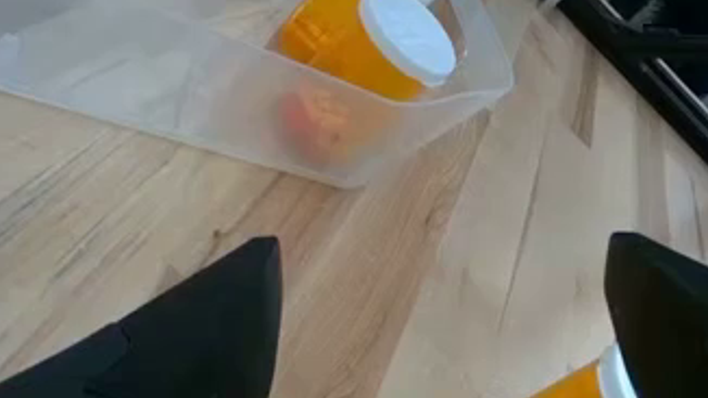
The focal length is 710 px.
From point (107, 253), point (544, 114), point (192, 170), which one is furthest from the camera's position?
point (544, 114)

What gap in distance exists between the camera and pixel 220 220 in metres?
0.251

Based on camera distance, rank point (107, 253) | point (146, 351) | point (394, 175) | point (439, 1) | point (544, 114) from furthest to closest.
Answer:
point (544, 114) → point (394, 175) → point (439, 1) → point (107, 253) → point (146, 351)

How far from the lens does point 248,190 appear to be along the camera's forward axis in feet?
0.881

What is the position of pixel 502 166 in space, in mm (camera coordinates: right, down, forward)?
(88, -20, 414)

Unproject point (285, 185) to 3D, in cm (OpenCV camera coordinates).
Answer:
(-2.7, -0.6, 28.3)

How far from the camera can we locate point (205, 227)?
0.803 feet

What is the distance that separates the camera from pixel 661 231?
522 millimetres

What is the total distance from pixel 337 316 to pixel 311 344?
0.019 metres

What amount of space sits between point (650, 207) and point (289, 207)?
1.200 feet

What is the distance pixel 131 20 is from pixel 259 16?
139 millimetres

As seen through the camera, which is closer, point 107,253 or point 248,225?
point 107,253

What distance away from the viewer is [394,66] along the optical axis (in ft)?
0.834

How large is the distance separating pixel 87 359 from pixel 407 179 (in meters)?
0.277

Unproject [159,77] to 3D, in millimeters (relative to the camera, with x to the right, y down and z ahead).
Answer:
(-62, -39, 225)

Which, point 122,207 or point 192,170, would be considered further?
point 192,170

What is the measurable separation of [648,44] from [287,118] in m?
0.560

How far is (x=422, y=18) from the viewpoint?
27.8cm

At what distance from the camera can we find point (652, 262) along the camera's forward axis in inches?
3.55

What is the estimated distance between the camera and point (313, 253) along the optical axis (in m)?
0.272

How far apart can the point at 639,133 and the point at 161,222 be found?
51.2 cm

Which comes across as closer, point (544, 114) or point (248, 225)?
point (248, 225)

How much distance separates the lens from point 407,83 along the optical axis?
25.9 centimetres
